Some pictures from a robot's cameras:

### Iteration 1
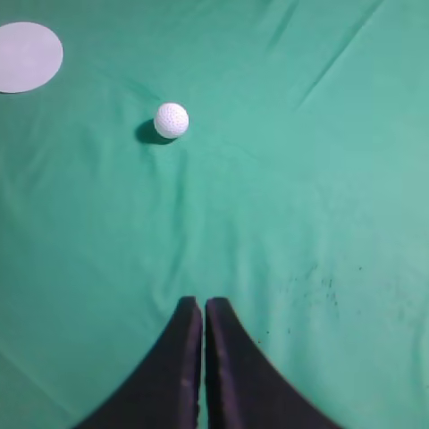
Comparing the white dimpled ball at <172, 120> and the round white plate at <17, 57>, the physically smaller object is the white dimpled ball.
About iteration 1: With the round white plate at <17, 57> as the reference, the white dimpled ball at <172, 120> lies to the right in the picture.

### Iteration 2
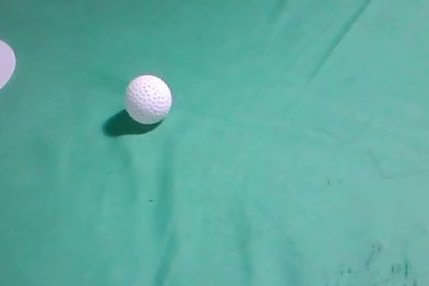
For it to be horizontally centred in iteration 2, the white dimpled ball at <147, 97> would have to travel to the right.
